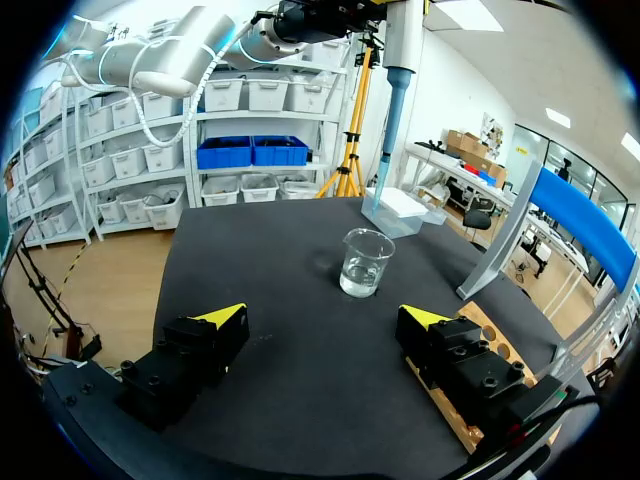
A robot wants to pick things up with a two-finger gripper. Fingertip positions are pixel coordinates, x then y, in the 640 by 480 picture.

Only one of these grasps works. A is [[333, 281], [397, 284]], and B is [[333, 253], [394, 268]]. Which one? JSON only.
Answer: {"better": "B", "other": "slips"}

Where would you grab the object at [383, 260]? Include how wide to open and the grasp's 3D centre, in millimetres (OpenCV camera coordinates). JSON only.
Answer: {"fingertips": [[334, 249], [394, 269]], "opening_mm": 90, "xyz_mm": [56, 35, 287]}

